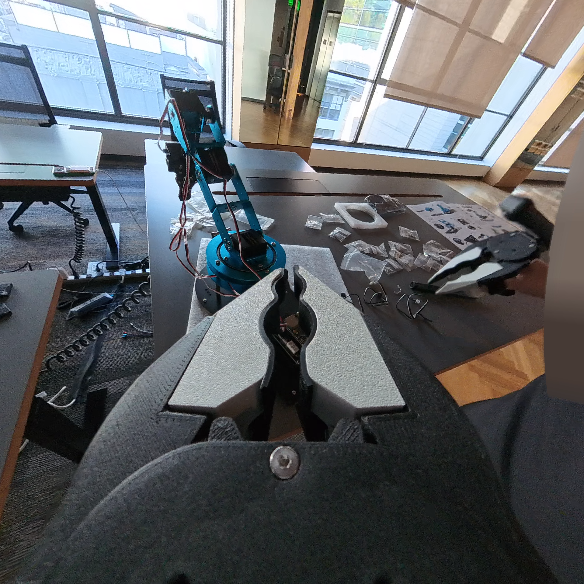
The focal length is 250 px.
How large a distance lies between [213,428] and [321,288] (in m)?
0.071

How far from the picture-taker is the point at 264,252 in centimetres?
36.8

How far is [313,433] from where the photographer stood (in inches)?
11.90

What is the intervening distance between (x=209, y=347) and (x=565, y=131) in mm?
8072

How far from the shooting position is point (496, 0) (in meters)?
3.201

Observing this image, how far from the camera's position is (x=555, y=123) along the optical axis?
4712 mm

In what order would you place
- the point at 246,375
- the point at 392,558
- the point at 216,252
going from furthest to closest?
the point at 216,252 > the point at 246,375 > the point at 392,558

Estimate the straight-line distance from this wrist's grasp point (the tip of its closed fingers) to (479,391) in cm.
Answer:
205.3

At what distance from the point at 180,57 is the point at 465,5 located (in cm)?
361.4

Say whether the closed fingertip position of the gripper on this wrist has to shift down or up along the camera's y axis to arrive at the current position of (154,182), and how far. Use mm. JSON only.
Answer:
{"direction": "up", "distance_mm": 260}

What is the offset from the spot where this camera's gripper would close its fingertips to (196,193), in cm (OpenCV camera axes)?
(-23.3, -22.8, 45.0)

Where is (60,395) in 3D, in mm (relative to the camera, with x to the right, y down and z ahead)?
(-1088, 487, 1150)

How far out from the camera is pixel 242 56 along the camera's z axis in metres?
2.327

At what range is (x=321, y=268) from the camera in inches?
20.02

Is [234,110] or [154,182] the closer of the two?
[154,182]

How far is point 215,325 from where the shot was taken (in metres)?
0.091

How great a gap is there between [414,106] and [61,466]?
5.673m

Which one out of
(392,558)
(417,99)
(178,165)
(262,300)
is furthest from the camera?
(417,99)

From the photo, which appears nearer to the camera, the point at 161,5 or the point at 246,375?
the point at 246,375

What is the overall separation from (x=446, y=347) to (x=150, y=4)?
375.6 cm

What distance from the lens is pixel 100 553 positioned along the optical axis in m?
0.040

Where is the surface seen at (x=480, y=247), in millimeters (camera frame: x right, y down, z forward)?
(345, -82, 449)

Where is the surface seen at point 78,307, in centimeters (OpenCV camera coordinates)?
(-125.5, 9.2, 143.6)

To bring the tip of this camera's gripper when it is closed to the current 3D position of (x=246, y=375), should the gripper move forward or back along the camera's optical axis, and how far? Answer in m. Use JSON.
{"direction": "back", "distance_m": 0.080}

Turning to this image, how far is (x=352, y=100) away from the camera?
363.5cm

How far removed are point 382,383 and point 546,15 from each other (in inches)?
257.24
